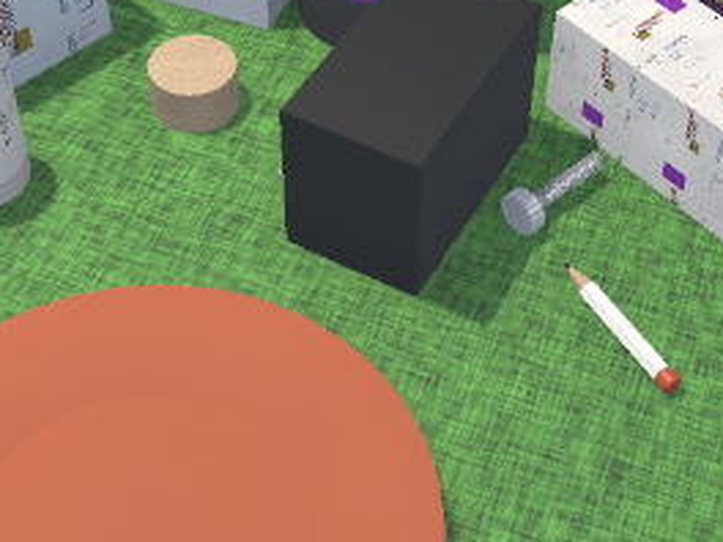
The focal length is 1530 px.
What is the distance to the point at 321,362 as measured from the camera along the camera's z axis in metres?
0.730

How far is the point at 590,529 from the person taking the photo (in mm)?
690

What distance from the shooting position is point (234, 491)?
698 mm

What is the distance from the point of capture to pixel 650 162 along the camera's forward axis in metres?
0.810

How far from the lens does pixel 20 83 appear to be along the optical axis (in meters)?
0.870

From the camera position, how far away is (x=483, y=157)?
78.3cm

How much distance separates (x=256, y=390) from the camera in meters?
0.728

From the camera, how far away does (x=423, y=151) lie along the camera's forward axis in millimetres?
704
